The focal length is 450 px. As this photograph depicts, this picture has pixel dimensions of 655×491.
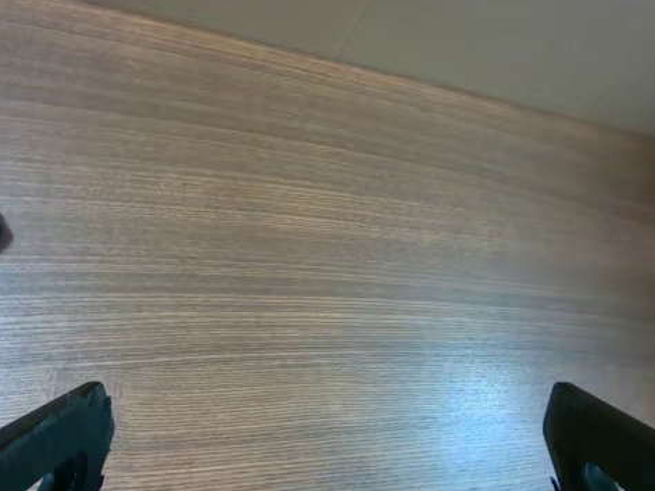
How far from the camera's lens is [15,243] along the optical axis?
0.944 feet

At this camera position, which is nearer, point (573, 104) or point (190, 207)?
point (190, 207)

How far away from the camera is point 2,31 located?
0.330 meters

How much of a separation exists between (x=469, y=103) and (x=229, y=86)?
258mm

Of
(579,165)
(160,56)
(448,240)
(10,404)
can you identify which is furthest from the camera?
(579,165)

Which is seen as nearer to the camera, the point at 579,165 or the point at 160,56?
the point at 160,56

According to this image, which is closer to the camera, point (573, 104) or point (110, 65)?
point (110, 65)

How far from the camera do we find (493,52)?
1.416ft

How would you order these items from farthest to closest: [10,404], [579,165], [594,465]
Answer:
[579,165] > [10,404] > [594,465]

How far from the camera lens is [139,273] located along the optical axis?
308 mm

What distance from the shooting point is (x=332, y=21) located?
1.278 feet

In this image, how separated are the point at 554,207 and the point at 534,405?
0.212 meters

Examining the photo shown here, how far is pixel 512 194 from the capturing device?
1.511ft

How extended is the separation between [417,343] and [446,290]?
0.189ft

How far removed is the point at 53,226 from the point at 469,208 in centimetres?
34.8

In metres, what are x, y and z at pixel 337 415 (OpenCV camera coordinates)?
(0.008, 0.122, 0.324)

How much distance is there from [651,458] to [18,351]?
0.312 m

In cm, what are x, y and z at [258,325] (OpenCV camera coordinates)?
(-4.9, 5.7, 32.5)

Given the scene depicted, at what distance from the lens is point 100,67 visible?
0.348 metres

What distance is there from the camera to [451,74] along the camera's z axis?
1.510 ft

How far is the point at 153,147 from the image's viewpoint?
341 mm

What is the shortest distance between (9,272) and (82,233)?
0.157ft

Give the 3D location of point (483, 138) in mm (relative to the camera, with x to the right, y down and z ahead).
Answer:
(165, -114, 473)
